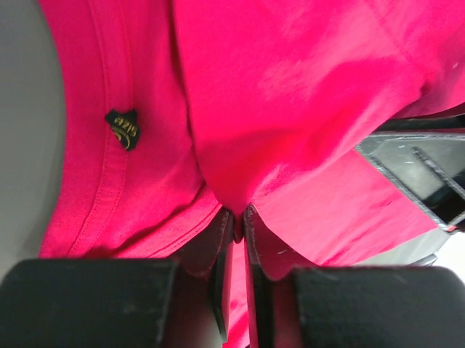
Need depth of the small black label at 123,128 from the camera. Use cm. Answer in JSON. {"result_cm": 10.4}
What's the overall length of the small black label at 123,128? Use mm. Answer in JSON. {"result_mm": 14}
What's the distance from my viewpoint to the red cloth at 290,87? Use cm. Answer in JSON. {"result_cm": 14.5}
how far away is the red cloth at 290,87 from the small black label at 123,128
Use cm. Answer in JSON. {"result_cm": 8.5}
